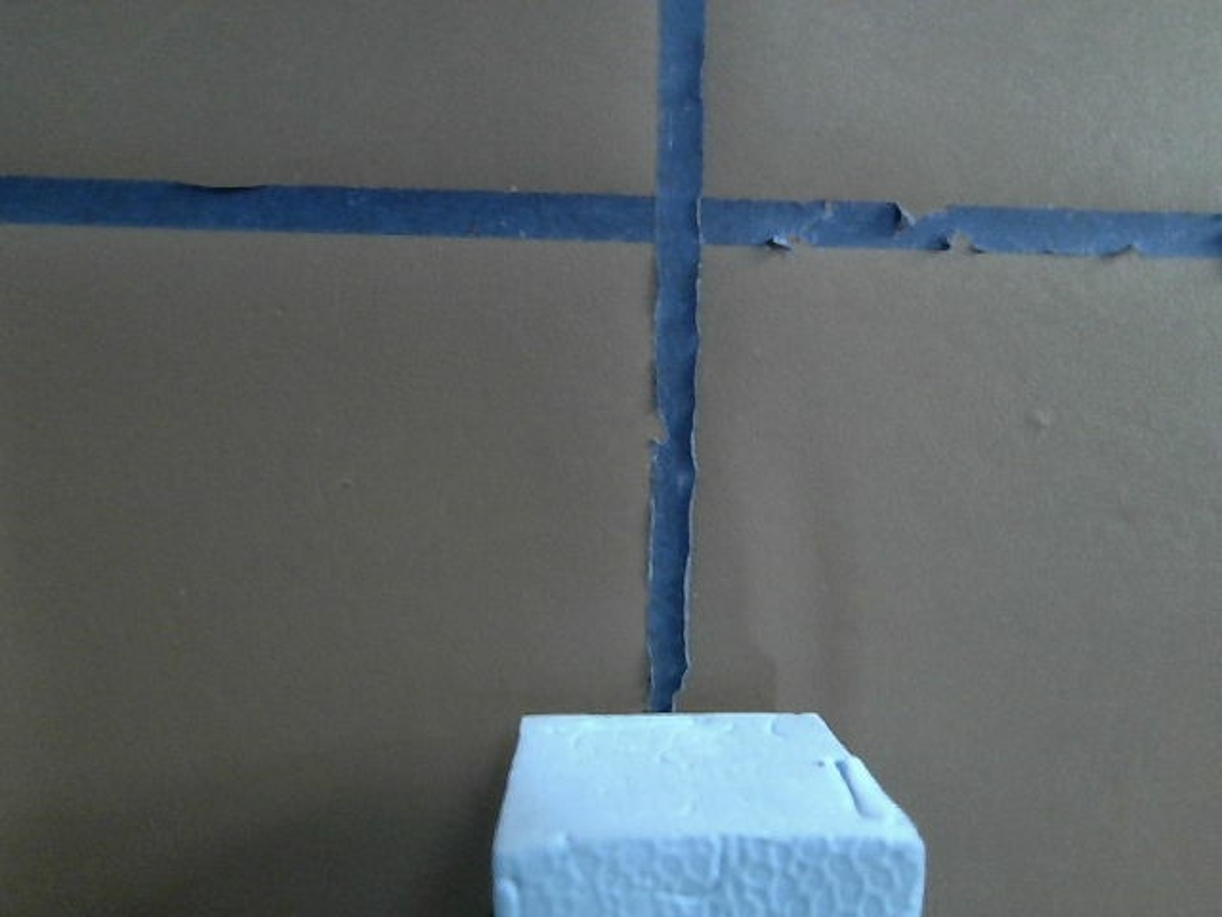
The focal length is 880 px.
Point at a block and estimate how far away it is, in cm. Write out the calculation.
Position in the image: (669, 812)
Endpoints: (501, 815), (904, 815)
Size in pixels = 904 - 501 = 403 px
Actual size: about 6.0 cm
Distance = focal length * actual size / size in pixels = 880 * 6.0 / 403 = 13.1 cm
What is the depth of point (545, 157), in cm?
18.6
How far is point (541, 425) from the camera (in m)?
0.188
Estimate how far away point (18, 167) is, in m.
0.182
